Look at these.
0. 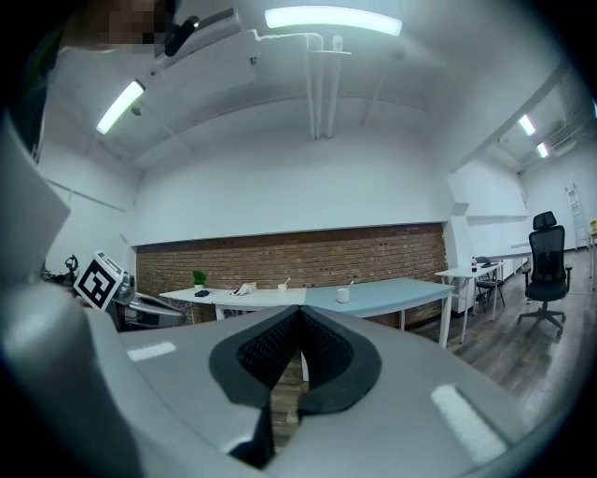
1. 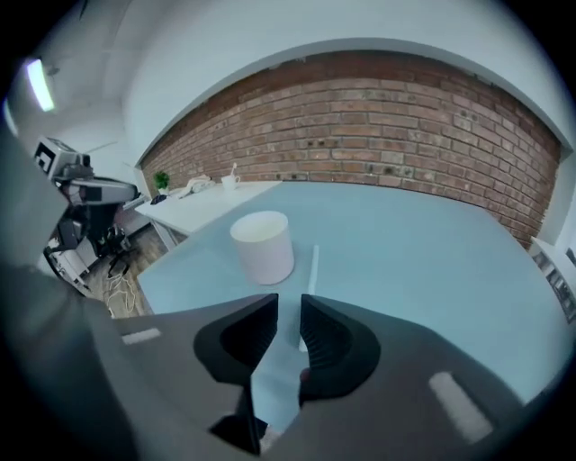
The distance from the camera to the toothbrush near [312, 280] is 0.2m.
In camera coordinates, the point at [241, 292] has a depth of 0.2m.
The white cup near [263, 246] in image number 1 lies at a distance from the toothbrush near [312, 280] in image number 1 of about 0.1m.
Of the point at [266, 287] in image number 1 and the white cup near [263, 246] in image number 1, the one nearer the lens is the white cup near [263, 246] in image number 1.
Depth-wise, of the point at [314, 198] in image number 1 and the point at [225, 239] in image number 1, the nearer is the point at [225, 239] in image number 1.
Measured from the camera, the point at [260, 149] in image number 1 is 0.7m away.
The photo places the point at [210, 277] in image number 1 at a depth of 0.2m.
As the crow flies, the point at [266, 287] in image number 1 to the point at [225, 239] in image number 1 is 0.2m.
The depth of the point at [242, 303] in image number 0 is 1.0m.
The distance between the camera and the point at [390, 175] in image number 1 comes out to 0.5m.
